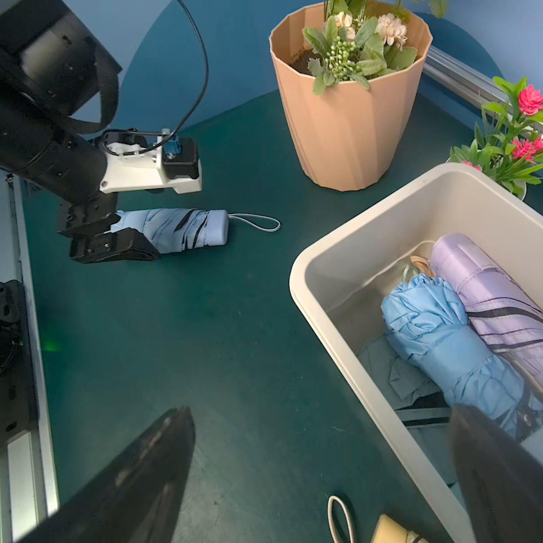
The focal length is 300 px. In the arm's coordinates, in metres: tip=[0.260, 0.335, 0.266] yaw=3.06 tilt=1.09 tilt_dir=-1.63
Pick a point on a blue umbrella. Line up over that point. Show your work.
Blue umbrella: at (441, 347)
Going straight down, the gripper lands at: (325, 477)
Error right in the image ≈ 0.105 m
Error up in the image ≈ 0.086 m
Image right, in the arm's axes = (cos(yaw), sin(yaw)) = (cos(3.06), sin(3.06)) = (-0.997, 0.082)
Image up, in the arm's axes = (-sin(yaw), cos(yaw)) = (-0.082, -0.997)
Move = error right × image right + error up × image up = 0.105 × (-0.997, 0.082) + 0.086 × (-0.082, -0.997) = (-0.112, -0.077) m
Goal = tip + move = (0.260, 0.335) + (-0.112, -0.077) = (0.148, 0.258) m
Distance to move = √((-0.112)² + (-0.077)²) = 0.136 m
Lined up before the move (within 0.02 m)? 0.136 ≥ 0.02, so no
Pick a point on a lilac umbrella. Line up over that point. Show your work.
Lilac umbrella: at (502, 310)
Going straight down, the gripper lands at: (325, 477)
Error right in the image ≈ 0.156 m
Error up in the image ≈ 0.108 m
Image right, in the arm's axes = (cos(yaw), sin(yaw)) = (cos(3.06), sin(3.06)) = (-0.997, 0.082)
Image up, in the arm's axes = (-sin(yaw), cos(yaw)) = (-0.082, -0.997)
Move = error right × image right + error up × image up = 0.156 × (-0.997, 0.082) + 0.108 × (-0.082, -0.997) = (-0.164, -0.095) m
Goal = tip + move = (0.260, 0.335) + (-0.164, -0.095) = (0.096, 0.240) m
Distance to move = √((-0.164)² + (-0.095)²) = 0.190 m
Lined up before the move (within 0.02 m)? 0.190 ≥ 0.02, so no
